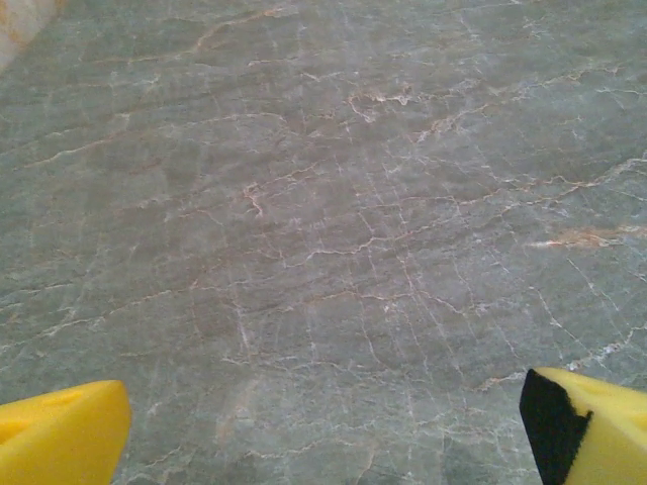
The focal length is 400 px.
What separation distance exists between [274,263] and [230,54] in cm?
18.1

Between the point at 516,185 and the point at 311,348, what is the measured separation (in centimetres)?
12.8

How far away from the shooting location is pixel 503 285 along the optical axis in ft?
0.55

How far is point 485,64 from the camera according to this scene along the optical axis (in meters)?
0.25

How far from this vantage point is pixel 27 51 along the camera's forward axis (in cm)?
31.3

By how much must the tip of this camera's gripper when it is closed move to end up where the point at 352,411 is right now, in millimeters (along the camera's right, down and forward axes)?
(11, 27, 52)

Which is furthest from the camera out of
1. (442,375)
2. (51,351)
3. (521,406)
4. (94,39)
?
(94,39)

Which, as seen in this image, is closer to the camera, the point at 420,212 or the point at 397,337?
the point at 397,337

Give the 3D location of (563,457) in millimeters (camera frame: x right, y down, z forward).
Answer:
(49, 43, 79)

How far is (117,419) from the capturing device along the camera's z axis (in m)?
0.09

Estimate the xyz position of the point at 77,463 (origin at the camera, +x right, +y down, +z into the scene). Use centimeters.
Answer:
(-4.7, 4.3, 7.7)

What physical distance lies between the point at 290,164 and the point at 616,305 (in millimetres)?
162

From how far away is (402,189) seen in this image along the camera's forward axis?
0.20m

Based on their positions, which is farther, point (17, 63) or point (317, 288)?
point (17, 63)

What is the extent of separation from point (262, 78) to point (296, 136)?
0.06m

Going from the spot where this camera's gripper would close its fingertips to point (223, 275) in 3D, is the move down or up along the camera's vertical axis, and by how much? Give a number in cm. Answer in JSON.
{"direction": "up", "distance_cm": 2.0}

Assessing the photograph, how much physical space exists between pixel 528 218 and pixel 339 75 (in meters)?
0.15

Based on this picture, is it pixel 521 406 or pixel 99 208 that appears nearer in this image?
pixel 521 406

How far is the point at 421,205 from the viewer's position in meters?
0.19

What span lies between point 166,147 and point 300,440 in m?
0.18

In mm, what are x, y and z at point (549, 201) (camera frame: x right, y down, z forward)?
(110, -20, 188)

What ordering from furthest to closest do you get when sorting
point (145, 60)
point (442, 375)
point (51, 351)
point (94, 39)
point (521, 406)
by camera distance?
point (94, 39) → point (145, 60) → point (51, 351) → point (442, 375) → point (521, 406)

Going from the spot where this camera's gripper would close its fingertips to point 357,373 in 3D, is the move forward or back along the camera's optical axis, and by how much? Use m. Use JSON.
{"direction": "forward", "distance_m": 0.059}

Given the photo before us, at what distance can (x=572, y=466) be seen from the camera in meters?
0.08

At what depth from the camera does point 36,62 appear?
30.2 centimetres

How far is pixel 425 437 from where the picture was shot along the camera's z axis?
13.9 centimetres

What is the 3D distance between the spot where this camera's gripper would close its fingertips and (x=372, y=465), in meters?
0.06
